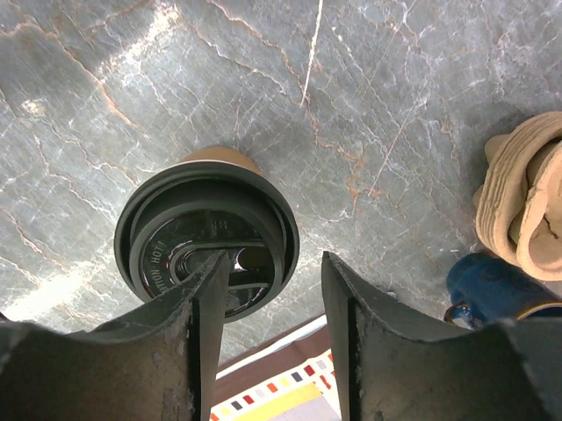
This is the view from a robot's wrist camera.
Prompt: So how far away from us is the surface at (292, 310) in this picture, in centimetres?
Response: 31.0 cm

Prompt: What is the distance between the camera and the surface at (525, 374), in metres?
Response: 0.032 m

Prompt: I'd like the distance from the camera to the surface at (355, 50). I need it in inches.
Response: 9.1 in

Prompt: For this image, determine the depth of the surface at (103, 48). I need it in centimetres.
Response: 21.3 cm

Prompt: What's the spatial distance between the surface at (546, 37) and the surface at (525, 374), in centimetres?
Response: 30.1 cm

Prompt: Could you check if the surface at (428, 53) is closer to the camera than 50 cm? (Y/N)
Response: Y

